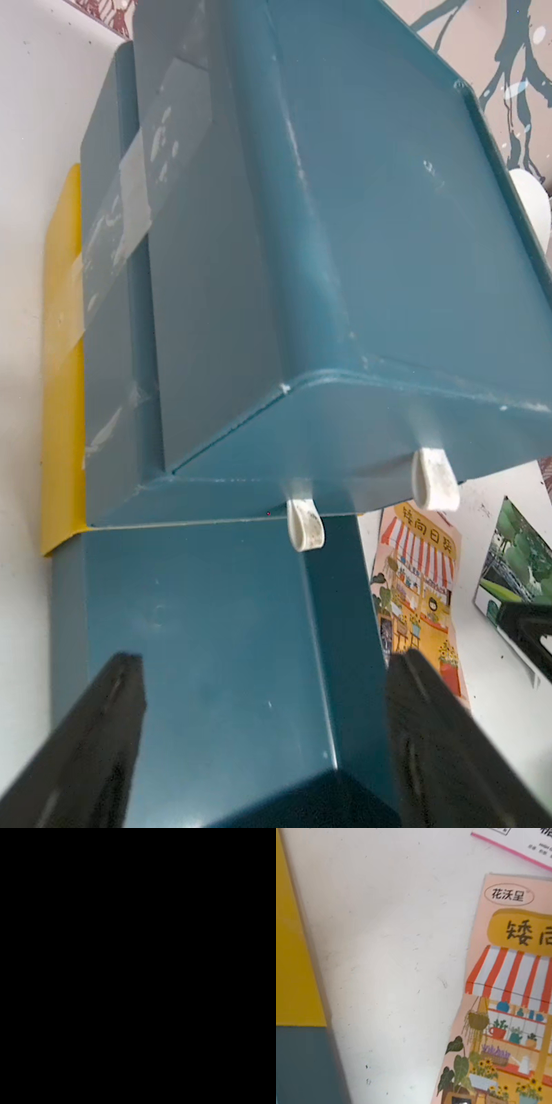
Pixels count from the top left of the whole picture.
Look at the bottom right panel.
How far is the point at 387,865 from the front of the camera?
0.780ft

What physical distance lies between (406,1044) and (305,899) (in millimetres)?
133

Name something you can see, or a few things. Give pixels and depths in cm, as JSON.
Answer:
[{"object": "shop packet", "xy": [543, 1065], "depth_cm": 18.0}]

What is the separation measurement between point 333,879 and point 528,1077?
19.1cm

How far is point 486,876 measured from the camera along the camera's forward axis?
0.21 m

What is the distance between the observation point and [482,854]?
0.21 meters

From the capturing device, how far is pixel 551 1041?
0.18 meters

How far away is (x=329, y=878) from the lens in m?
0.25

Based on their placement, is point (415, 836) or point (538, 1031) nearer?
point (538, 1031)

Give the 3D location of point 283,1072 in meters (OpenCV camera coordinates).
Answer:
(-0.070, 0.055, 0.171)

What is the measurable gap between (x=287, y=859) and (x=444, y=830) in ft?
0.42

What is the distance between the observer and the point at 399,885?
23.2 centimetres

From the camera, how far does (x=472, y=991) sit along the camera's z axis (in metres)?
0.20

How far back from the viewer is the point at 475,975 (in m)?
0.20

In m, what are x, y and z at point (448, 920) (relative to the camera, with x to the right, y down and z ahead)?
(0.024, -0.027, 0.215)

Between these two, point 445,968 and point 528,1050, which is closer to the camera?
point 528,1050

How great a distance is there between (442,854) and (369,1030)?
0.12 metres

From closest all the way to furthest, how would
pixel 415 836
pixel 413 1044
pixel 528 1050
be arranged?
1. pixel 528 1050
2. pixel 413 1044
3. pixel 415 836
